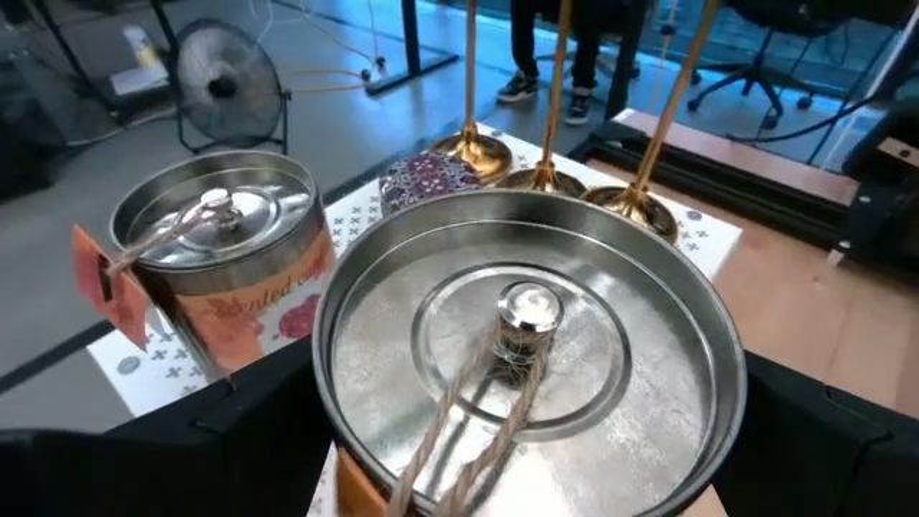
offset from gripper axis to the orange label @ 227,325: left by 4 inches and down by 1 inch
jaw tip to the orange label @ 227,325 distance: 5 inches
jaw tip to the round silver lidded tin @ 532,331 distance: 1 inch
